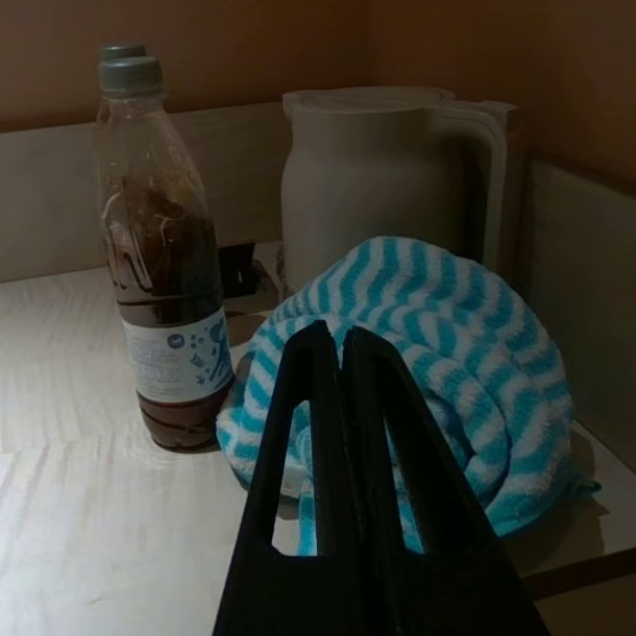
Assuming grippers parked at each side edge of the image and the closer one picks things up, will the right gripper pick up the dark bottle located at [156, 227]?
No
Suppose the cloth located at [420, 295] and a cup placed at the exact middle of the image trade positions. Which way does the cup travel, left or right?
Right
If the robot turned its wrist camera as little as possible so that the dark bottle located at [156, 227] ended up dead centre, would it turn left or right?
Left
